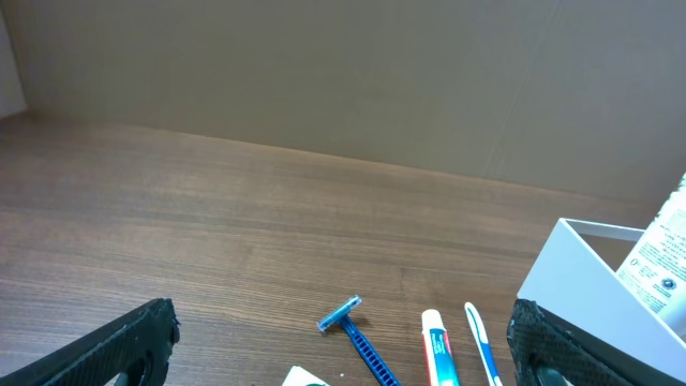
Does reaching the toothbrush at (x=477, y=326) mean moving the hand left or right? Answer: right
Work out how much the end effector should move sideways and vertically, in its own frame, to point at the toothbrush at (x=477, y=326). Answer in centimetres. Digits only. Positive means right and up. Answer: [12.1, -17.3]
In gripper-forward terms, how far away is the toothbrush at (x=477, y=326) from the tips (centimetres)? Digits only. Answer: 15.7
